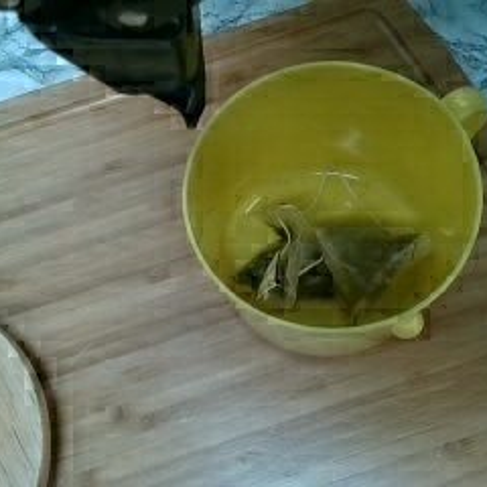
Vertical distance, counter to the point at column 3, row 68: 0 mm
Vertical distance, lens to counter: 310 mm
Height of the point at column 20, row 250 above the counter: 20 mm
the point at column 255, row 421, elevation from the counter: 18 mm
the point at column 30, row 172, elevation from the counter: 20 mm
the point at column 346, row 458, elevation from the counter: 18 mm
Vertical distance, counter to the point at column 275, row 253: 38 mm
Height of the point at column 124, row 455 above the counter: 19 mm
